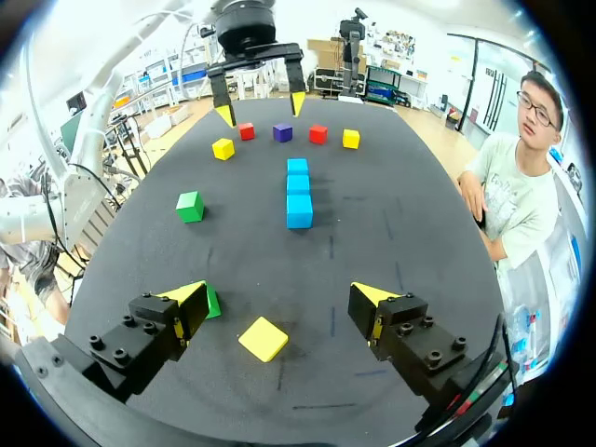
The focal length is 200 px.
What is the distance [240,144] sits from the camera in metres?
0.397

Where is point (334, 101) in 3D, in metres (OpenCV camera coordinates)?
(0.179, -0.422, 0.612)

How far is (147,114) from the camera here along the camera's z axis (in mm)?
3110

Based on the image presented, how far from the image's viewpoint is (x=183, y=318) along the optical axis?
7.0 centimetres

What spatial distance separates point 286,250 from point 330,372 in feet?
0.472

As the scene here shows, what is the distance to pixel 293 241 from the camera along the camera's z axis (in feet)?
0.770

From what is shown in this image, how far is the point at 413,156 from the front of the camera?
366 millimetres

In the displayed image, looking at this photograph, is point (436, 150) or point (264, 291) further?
point (436, 150)

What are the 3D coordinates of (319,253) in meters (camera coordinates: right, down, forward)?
(0.040, 0.043, 0.223)

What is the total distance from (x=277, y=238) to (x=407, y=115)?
3696 millimetres

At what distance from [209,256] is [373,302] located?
198 millimetres

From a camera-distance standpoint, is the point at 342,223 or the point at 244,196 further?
the point at 244,196

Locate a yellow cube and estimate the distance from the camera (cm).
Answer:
[263, 338], 13.6 cm

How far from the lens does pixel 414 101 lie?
118.59 inches

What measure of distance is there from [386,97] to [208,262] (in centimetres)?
422.2

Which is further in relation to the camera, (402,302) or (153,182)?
(153,182)

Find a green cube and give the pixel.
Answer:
(211, 304)

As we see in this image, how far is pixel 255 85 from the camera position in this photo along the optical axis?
8.146ft

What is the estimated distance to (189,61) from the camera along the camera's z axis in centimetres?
268.6
